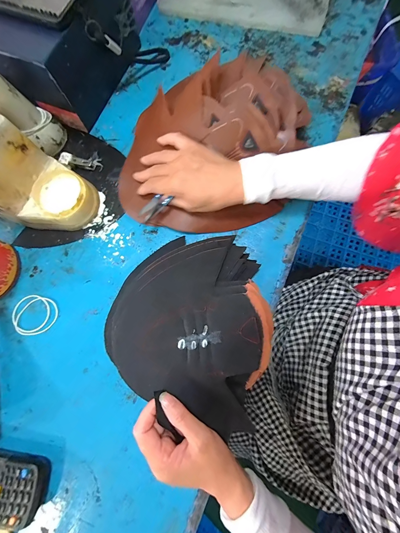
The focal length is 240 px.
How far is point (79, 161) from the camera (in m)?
0.385
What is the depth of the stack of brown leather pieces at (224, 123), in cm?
34.8
